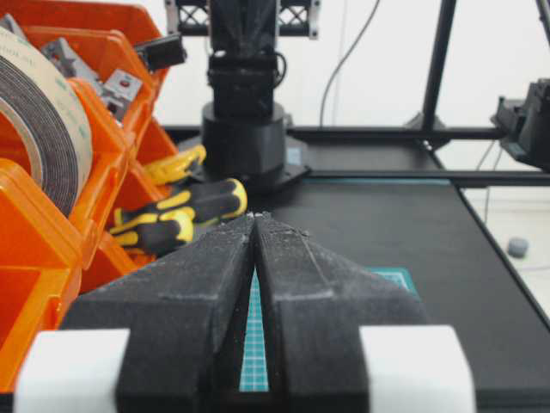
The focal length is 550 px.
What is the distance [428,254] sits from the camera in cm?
66.3

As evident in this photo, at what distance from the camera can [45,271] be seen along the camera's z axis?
0.21 meters

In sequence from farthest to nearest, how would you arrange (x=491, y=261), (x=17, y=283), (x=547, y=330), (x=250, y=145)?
(x=250, y=145), (x=491, y=261), (x=547, y=330), (x=17, y=283)

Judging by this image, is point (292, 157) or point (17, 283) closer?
point (17, 283)

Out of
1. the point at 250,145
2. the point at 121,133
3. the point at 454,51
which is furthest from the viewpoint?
the point at 454,51

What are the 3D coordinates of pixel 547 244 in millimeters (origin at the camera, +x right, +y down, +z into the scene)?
(1124, 166, 2159)

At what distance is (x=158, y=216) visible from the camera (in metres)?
0.38

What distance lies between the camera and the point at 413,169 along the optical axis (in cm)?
86.7

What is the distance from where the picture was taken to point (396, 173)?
827 mm

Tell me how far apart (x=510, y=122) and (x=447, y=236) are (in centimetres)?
34.0

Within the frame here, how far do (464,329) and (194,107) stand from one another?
143.6 cm

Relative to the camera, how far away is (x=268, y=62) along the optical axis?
0.68 meters

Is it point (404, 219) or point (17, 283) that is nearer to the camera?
point (17, 283)

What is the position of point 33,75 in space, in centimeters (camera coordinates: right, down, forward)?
(-9.4, -5.2, 22.0)

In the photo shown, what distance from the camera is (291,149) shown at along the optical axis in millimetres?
867

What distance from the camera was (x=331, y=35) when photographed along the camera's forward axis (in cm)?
183.3

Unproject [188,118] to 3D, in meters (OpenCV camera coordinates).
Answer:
(-0.259, -0.288, 1.863)

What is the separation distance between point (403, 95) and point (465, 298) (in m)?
1.52

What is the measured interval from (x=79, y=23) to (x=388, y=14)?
1556 millimetres

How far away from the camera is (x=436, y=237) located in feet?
2.29

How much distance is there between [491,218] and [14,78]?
2.37 m

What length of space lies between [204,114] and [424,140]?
41.5 centimetres
